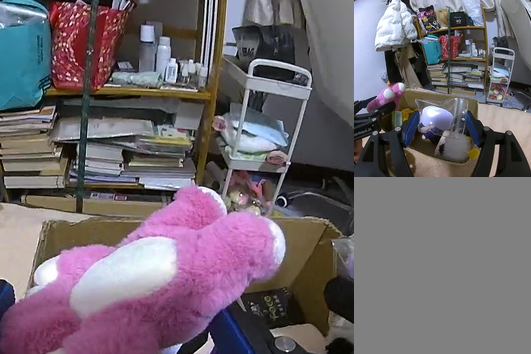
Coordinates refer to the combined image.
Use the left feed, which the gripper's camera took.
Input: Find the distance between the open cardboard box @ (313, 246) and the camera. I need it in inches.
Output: 10 inches
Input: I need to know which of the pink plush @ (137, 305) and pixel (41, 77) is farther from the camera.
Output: pixel (41, 77)
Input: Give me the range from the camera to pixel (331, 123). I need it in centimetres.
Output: 128 centimetres
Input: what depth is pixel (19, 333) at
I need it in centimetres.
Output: 8 centimetres
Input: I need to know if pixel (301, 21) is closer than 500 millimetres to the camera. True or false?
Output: false
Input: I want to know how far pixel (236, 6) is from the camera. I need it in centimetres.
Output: 99 centimetres
